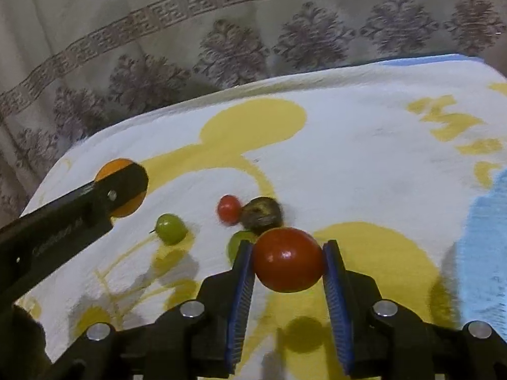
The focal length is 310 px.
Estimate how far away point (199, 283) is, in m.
0.26
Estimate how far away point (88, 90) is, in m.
0.54
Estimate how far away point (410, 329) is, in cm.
6.5
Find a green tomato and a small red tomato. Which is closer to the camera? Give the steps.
Green tomato: pixel (172, 230), depth ≈ 28.6 cm
Small red tomato: pixel (288, 260), depth ≈ 11.2 cm
Comparison: 11.2 < 28.6
Closer to the camera: small red tomato
